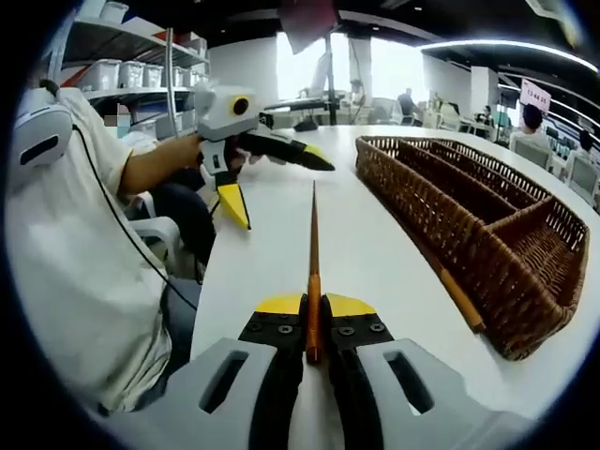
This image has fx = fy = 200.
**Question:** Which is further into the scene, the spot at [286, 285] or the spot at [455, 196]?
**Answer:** the spot at [455, 196]

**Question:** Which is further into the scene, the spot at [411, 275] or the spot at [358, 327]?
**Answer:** the spot at [411, 275]

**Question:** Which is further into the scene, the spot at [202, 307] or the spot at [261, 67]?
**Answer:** the spot at [261, 67]

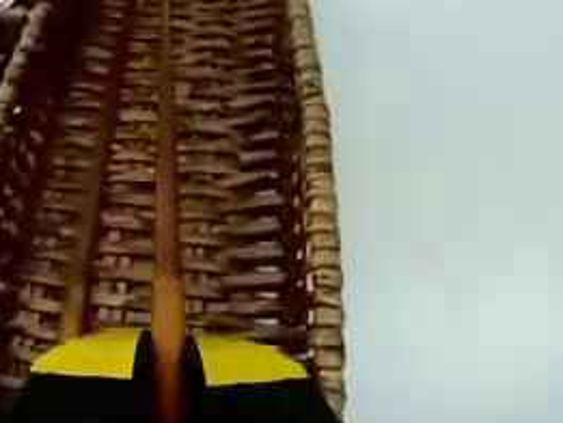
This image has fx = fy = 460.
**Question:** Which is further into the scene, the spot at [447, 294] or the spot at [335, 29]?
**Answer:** the spot at [335, 29]

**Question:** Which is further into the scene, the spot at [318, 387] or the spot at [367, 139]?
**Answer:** the spot at [367, 139]

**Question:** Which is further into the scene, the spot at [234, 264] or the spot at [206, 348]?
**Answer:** the spot at [234, 264]

